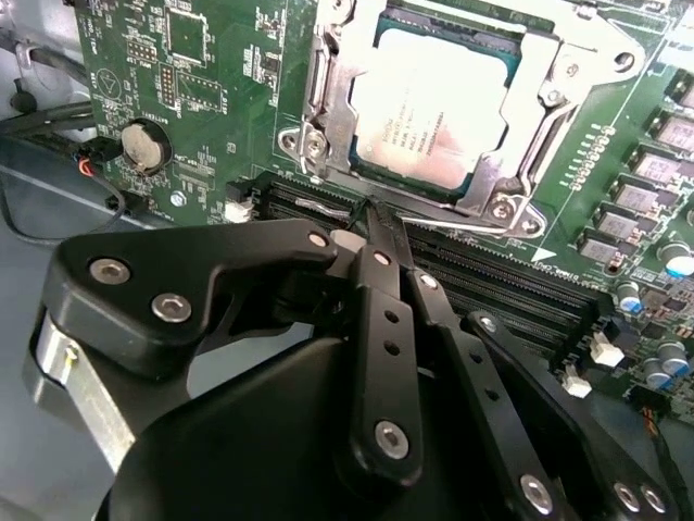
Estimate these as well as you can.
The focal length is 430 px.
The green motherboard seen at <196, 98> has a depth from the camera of 170 millimetres.
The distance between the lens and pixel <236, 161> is 180 millimetres.
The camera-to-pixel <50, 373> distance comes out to 76 millimetres.
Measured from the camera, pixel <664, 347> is 160 millimetres away.
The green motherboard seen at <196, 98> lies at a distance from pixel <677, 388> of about 224 millimetres.
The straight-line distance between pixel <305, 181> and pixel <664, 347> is 151 millimetres.
